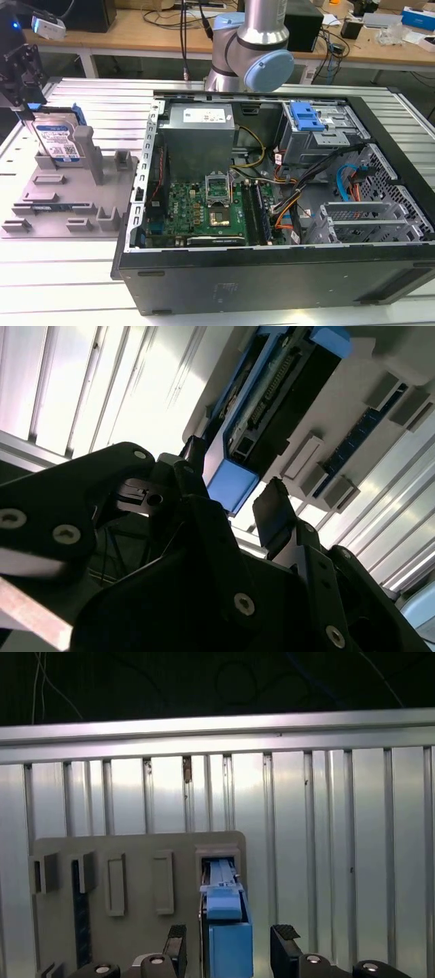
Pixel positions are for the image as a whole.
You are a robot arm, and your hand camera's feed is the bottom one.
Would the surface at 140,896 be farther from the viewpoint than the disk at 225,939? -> Yes
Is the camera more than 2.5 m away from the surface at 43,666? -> No
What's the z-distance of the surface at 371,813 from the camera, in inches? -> Estimated at 11.9 in.
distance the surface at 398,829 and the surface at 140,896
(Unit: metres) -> Roughly 0.262 m in a straight line.
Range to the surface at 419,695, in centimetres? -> The depth is 104.5 cm.
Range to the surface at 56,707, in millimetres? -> Depth: 1062 mm.
